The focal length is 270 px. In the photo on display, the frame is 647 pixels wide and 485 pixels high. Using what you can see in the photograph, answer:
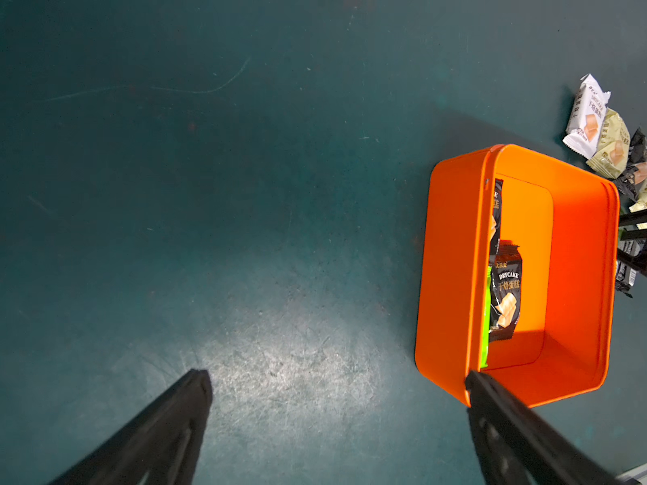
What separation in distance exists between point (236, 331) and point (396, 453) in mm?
167

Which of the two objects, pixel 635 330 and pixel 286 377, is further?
pixel 635 330

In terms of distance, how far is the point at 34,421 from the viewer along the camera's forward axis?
144mm

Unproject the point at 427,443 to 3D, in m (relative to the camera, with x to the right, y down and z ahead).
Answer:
(0.092, 0.165, 0.236)

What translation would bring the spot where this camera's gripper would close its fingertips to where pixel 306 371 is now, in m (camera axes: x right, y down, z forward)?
(-0.017, 0.036, 0.097)

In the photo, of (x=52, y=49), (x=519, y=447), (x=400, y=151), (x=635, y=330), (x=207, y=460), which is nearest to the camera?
(x=519, y=447)

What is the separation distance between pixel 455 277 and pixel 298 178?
0.13 meters

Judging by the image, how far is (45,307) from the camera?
5.64 inches

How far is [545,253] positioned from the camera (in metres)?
0.28

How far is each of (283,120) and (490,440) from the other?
0.600 ft

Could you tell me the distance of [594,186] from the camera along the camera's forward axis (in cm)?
24.1

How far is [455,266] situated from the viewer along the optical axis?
0.641 ft

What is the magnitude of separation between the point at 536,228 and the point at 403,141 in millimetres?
185

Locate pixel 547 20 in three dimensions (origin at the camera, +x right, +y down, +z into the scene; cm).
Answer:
(24.5, -22.7, 27.6)

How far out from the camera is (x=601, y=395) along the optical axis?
0.34 metres

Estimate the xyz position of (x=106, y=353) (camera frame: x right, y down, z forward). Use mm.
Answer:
(-115, 55, 153)

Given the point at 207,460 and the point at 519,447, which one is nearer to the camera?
the point at 519,447

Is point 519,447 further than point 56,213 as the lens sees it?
No

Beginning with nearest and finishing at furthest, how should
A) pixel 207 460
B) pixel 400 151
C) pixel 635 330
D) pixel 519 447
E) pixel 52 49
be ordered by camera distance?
pixel 519 447, pixel 52 49, pixel 207 460, pixel 400 151, pixel 635 330

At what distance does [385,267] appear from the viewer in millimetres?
213

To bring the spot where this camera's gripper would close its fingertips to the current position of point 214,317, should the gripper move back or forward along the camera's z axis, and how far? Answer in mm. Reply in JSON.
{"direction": "forward", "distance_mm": 74}

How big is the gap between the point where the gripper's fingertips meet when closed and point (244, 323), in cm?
9.8

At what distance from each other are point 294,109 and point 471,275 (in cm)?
16.1

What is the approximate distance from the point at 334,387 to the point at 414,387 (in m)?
0.08

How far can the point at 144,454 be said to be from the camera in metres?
0.07

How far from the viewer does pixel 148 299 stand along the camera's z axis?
158mm

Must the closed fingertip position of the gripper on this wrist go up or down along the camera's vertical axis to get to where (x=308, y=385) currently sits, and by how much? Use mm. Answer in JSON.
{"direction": "down", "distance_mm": 46}
